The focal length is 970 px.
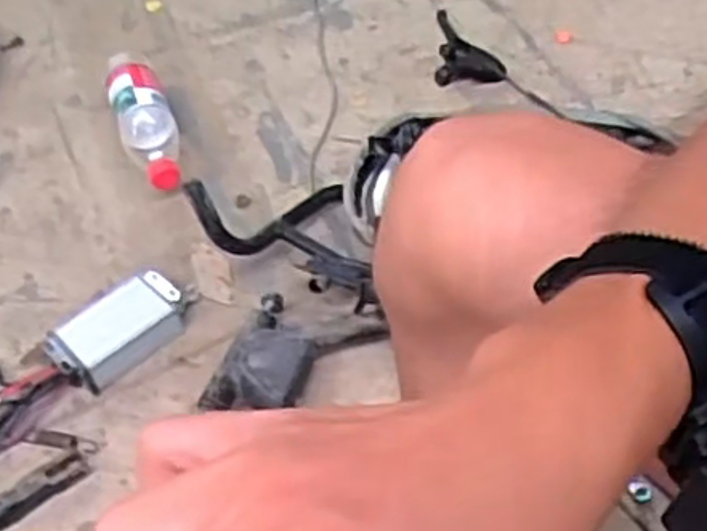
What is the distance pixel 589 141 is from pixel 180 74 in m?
0.874

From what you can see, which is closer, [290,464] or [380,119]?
[290,464]

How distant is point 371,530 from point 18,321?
2.713ft

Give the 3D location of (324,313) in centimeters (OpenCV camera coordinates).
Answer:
(-2.8, 4.7, 97.0)

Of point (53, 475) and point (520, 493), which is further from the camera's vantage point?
point (53, 475)

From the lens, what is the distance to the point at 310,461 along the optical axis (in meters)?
0.255

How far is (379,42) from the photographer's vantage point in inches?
47.49

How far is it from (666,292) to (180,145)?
893 mm

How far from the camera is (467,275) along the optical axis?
0.383 metres

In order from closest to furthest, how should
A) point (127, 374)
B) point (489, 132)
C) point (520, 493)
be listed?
point (520, 493) < point (489, 132) < point (127, 374)

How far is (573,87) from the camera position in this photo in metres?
1.134

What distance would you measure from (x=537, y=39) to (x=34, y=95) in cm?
62.9

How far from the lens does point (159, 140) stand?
1113mm

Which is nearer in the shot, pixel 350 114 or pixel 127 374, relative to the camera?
pixel 127 374

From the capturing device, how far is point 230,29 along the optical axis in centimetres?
123.8

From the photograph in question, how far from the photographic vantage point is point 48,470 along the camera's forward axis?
2.781ft

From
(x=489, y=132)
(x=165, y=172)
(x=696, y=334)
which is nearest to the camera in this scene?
(x=696, y=334)

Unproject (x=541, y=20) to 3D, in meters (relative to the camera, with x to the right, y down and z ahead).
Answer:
(0.237, -0.310, 1.201)

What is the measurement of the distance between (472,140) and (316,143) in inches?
28.09

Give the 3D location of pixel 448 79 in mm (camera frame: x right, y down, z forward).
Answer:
(114, -225, 1152)

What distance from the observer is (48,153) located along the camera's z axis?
3.730 ft

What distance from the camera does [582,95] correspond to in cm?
111.8

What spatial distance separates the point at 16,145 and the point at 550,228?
92.1 cm
